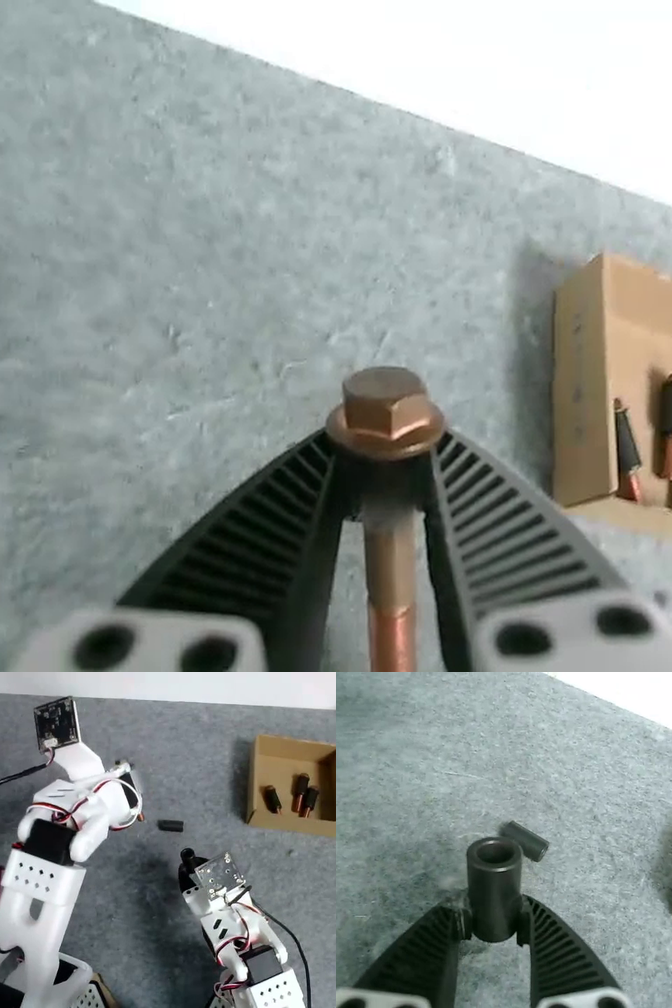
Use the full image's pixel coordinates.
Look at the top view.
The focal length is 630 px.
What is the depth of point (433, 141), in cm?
44.4
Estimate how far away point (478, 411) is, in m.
0.367
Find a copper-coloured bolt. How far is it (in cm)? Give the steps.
Location: (386, 414)
Edges: (343, 395), (440, 436)
Apparent span = sqrt((440 - 343)**2 + (436 - 395)**2) = 105 px
Actual span ~ 1.9 cm
Depth = focal length * actual span / apparent span = 630 * 1.9 / 105 = 11.4 cm
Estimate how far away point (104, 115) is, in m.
0.348
